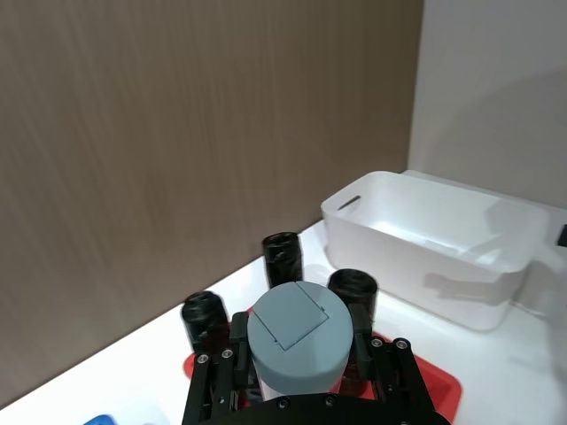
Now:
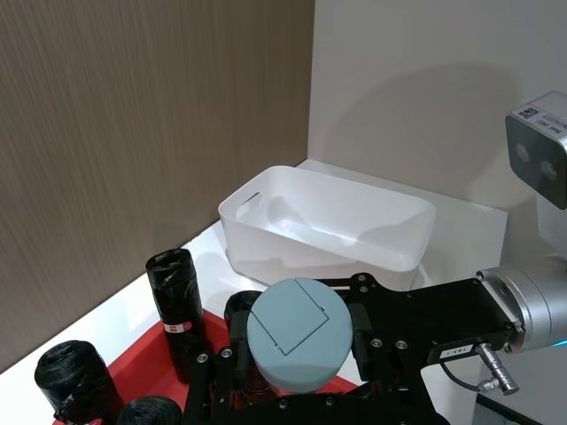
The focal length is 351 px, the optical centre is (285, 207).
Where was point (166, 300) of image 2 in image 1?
[277, 273]
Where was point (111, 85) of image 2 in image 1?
[240, 95]
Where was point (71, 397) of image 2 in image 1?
[205, 332]
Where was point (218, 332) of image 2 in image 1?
hidden
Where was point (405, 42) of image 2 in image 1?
[521, 48]
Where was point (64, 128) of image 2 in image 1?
[204, 130]
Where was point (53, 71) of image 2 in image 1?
[201, 84]
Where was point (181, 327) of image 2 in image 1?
hidden
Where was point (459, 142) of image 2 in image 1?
out of view
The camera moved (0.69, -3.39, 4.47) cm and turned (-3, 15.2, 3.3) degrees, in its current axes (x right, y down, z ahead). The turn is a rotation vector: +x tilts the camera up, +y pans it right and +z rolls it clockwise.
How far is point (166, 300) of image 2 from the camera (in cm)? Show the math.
Match in image 1: (277, 273)
Lens distortion: small
Without the rotation = (277, 273) rotated by (3, -15.2, -3.3) degrees = (185, 259)
Shift in y = 259 - 300 = -41 px
Pixels from centre = 259 - 207 = 52 px
Depth = (focal length · move down - pixels from centre · move ahead) / shift = (351 · (-3.39) - 52 · 4.47) / (-41) = (-1189.89 - 232.44) / (-41) = -1422.33 / (-41) = 34.7 cm
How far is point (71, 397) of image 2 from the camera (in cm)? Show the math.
Match in image 1: (205, 332)
Lens distortion: small
Without the rotation = (205, 332) rotated by (3, -15.2, -3.3) degrees = (109, 330)
Shift in y = 330 - 397 = -67 px
Pixels from centre = 330 - 207 = 123 px
Depth = (focal length · move down - pixels from centre · move ahead) / shift = (351 · (-3.39) - 123 · 4.47) / (-67) = (-1189.89 - 549.81) / (-67) = -1739.7 / (-67) = 26.0 cm
